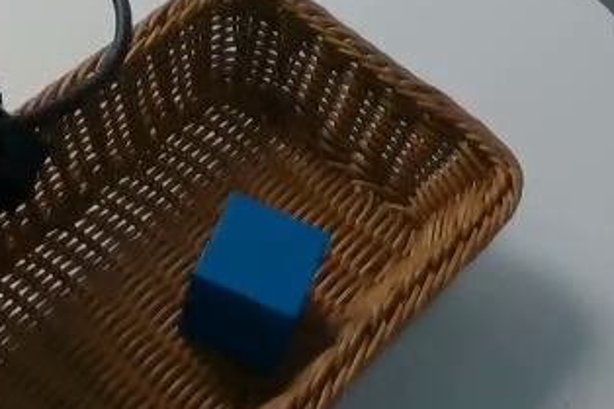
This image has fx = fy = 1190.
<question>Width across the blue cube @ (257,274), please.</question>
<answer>5 centimeters, roughly.</answer>
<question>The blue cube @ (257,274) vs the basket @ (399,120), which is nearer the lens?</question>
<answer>The blue cube is the nearer one.</answer>
